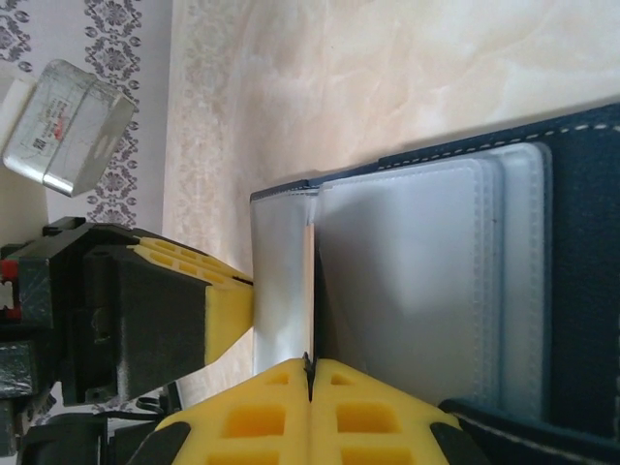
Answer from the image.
Question: How much larger is the depth of the surface at (278,109) than that of the surface at (580,185)? (Unit: centimeters) Roughly is fine. Just the number.
Answer: 12

Question: What is the depth value of the surface at (80,149)? (Unit: centimeters) Roughly is fine. Just the number.
Answer: 13

Question: Compared with the surface at (148,290), is the surface at (236,356) farther from the camera? Return a boolean.
Answer: true

Question: The surface at (429,264) is less than 20 centimetres from camera, true? Return a boolean.
Answer: true

Question: How much distance separates the camera from the surface at (287,229)? (Unit: centimeters) Roughly is fine. Just the number.
Answer: 16

Question: I want to know how far the surface at (287,229) is from the surface at (80,149). (Unit: centimeters) Roughly is fine. Just the number.
Answer: 8

Question: What is the Euclidean distance between the surface at (429,264) and the surface at (278,109)? (Unit: centimeters) Roughly is fine. Just the number.
Answer: 12

